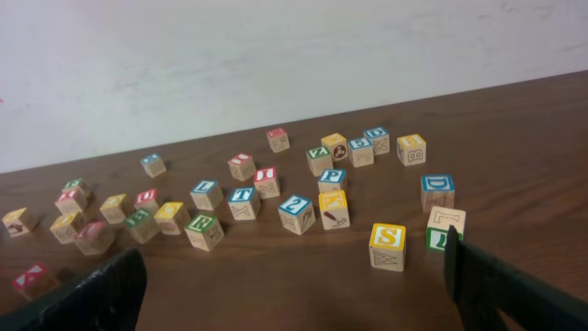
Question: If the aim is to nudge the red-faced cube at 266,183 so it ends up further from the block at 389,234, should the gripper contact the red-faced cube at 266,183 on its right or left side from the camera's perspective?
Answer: right

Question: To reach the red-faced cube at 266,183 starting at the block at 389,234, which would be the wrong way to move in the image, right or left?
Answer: right

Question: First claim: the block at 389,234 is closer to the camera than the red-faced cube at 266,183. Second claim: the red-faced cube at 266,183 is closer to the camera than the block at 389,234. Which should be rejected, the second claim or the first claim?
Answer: the second claim

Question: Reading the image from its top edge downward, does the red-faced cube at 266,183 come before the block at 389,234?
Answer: yes

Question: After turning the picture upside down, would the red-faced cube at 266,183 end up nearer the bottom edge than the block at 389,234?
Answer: yes

